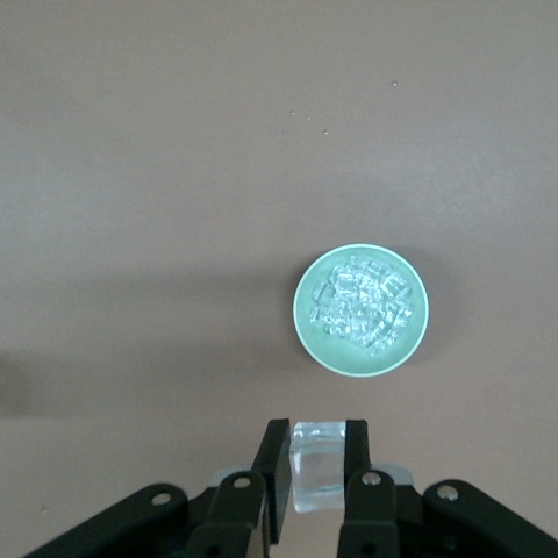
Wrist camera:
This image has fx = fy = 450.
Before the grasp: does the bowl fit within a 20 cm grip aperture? Yes
